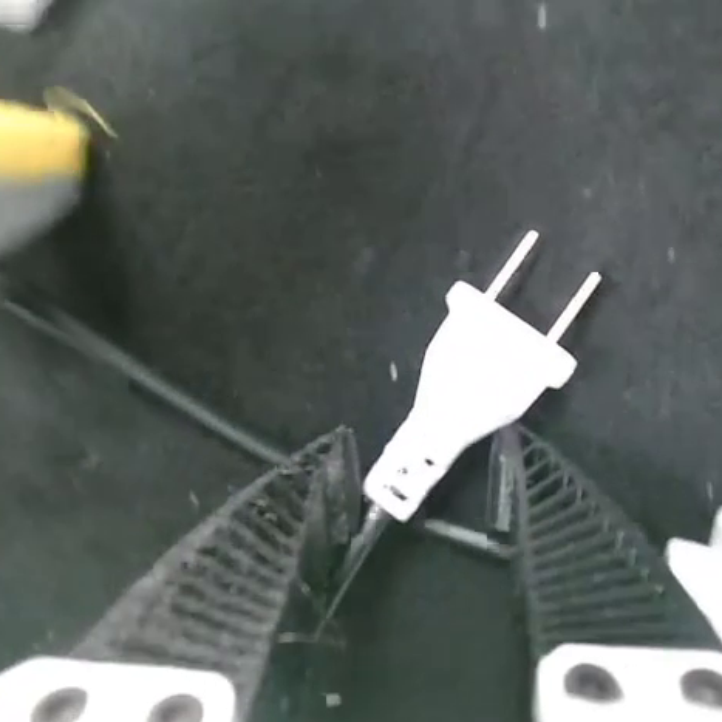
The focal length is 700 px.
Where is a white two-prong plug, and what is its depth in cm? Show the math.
Position in the image: (480, 373)
Edge pixels: (424, 357), (531, 404)
Size in pixels = sqrt((531 - 424)^2 + (404 - 357)^2) = 117 px
Real size ≈ 2.0 cm
Distance from the camera = focal length * real size / size in pixels = 700 * 2.0 / 117 = 12.0 cm
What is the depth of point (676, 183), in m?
0.122
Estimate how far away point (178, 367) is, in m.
0.136
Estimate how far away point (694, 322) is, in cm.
12.3
